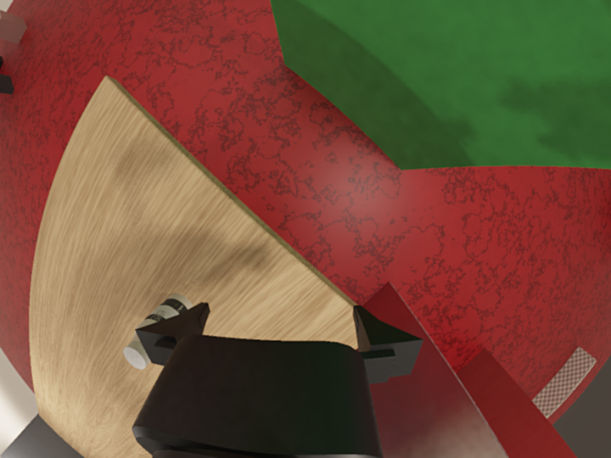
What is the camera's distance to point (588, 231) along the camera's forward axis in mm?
873

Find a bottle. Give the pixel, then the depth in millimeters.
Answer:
[160, 313], 254 millimeters

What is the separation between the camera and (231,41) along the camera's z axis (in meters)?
0.758

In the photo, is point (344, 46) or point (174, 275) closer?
point (174, 275)

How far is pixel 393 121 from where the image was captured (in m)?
0.570

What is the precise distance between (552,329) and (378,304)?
150.6 centimetres

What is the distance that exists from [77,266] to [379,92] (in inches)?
27.83

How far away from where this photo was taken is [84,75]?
29.90 inches

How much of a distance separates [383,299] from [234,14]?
1.288 m

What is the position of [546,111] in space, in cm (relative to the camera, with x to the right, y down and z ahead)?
(27.7, -13.6, 16.8)

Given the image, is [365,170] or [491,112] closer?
[491,112]

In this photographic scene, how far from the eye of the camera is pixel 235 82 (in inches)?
31.35

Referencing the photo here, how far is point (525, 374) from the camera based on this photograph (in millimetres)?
1089

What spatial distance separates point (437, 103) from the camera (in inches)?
14.12

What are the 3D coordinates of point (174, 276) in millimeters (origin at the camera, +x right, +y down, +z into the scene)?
(-178, 64, 303)

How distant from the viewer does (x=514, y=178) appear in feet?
2.755

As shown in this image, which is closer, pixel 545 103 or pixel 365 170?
pixel 545 103

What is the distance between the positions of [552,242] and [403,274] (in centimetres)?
98.3
